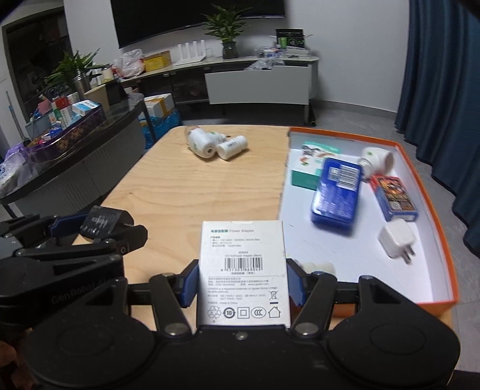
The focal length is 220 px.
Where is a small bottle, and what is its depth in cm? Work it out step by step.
Position in the image: (230, 148)
Edges: (218, 154), (246, 139)
Size in pixels = √((246 - 218)² + (154 - 139)²) = 32 px
Actual size ≈ 6.3 cm
Depth = focal length × actual size / size in pixels = 220 × 6.3 / 32 = 43.3 cm
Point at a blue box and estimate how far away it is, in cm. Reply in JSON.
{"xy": [335, 198], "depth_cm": 26.8}
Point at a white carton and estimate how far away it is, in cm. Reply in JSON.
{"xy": [244, 283], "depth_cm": 12.5}
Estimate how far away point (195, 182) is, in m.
0.387
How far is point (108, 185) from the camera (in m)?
0.650
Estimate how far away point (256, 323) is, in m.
0.113
